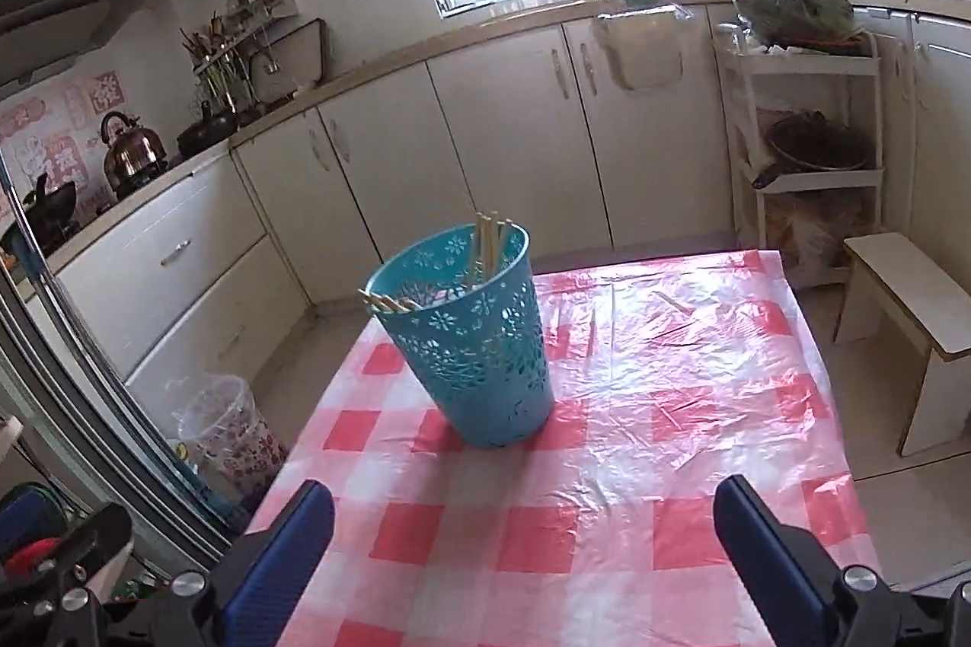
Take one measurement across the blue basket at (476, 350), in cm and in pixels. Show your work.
Physical span ≈ 19.2 cm
Edge pixels: (443, 232), (476, 445)
Span in pixels = √((476 − 443)² + (445 − 232)²) = 216 px
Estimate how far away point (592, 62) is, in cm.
101.8
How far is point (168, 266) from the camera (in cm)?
102.5
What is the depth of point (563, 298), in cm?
56.0
